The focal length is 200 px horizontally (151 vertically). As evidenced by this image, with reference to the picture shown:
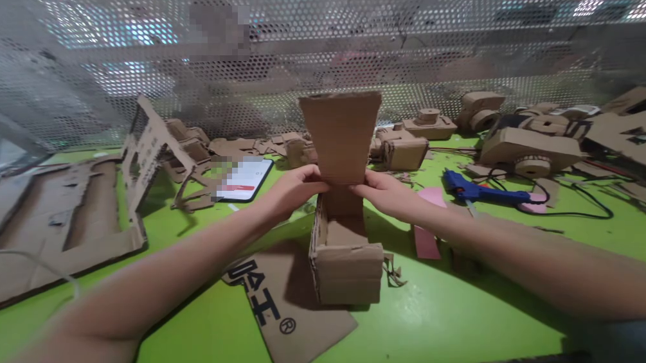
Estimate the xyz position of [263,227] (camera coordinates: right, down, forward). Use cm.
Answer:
(-7.1, 7.3, 23.8)

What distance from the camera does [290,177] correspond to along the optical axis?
0.267 meters

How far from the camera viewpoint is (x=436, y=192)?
361 mm

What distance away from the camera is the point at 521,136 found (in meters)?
0.391

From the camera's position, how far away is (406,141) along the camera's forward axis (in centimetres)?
37.5

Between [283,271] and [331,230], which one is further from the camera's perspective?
[331,230]

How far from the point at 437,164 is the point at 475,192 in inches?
5.44

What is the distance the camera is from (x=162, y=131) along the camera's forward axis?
0.322 meters

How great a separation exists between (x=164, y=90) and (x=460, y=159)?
72.1 centimetres

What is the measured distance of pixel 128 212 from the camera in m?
0.358

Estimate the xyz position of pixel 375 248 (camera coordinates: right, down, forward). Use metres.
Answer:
(0.043, 0.074, 0.166)

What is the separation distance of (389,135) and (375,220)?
24.8 cm

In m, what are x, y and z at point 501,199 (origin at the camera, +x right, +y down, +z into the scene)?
(0.297, 0.042, 0.339)

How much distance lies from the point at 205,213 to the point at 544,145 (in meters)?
0.642

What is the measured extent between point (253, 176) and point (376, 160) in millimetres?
284

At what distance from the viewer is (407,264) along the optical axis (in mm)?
262

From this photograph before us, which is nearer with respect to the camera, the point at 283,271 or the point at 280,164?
the point at 283,271

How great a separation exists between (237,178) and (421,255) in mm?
376

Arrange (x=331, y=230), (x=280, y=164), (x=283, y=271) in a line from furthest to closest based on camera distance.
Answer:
(x=280, y=164) → (x=331, y=230) → (x=283, y=271)

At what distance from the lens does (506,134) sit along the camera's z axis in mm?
395

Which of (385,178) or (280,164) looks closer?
(385,178)

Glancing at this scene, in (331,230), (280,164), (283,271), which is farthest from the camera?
(280,164)

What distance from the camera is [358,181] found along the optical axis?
274 millimetres
